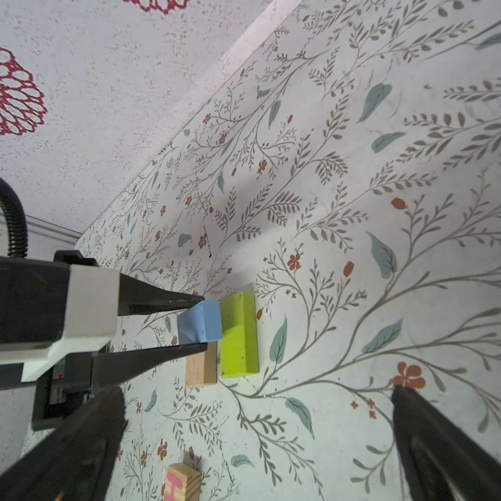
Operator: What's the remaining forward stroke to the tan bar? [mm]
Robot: 112mm.
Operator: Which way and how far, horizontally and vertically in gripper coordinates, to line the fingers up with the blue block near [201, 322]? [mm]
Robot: Left by 42mm and down by 59mm.
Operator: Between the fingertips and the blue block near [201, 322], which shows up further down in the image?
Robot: The fingertips.
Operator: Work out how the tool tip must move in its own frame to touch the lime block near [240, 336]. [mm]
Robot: Left by 13mm, down by 75mm and forward by 107mm.
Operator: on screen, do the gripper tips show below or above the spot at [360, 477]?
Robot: Above.
